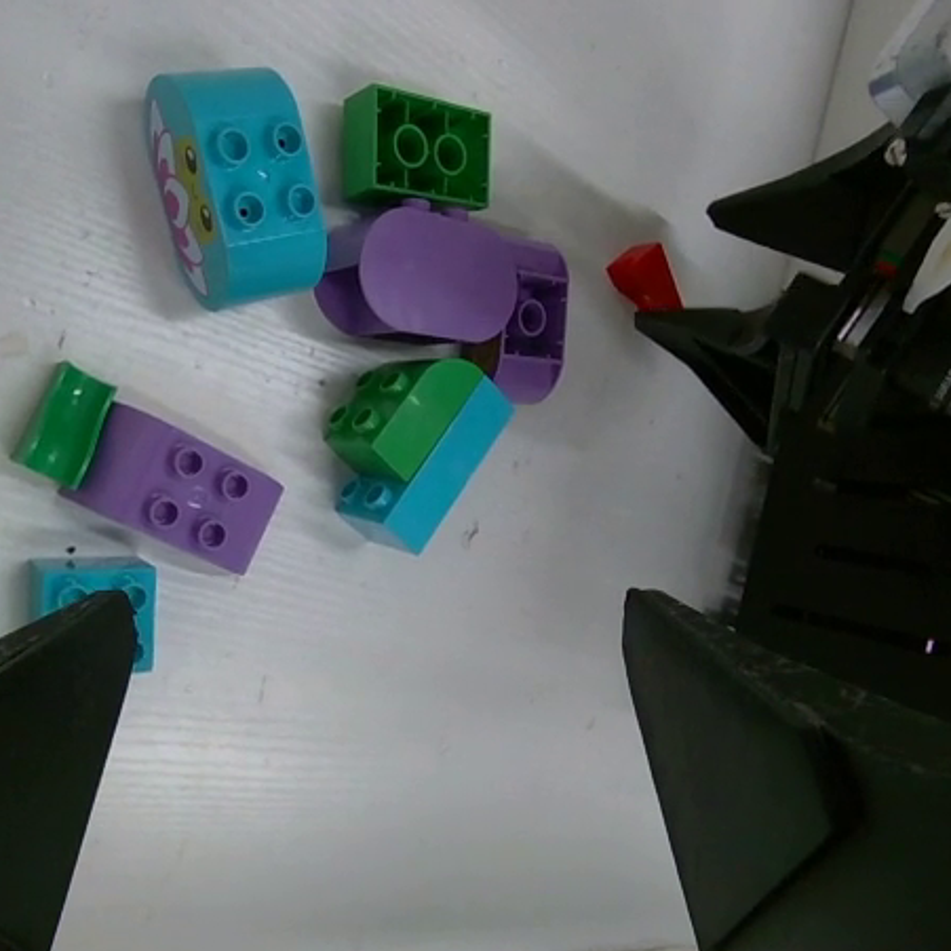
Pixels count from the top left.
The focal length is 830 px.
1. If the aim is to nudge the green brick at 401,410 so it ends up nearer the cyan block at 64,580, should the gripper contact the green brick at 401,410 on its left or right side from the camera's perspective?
right
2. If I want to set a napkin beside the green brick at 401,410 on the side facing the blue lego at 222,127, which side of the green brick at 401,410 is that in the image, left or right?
left
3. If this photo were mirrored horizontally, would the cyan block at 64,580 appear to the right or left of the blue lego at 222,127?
right
